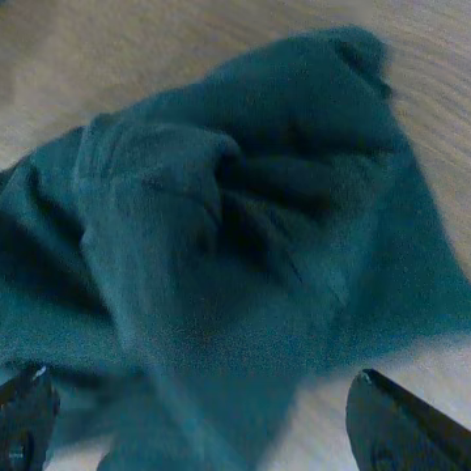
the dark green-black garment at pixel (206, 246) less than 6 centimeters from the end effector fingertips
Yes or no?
No.

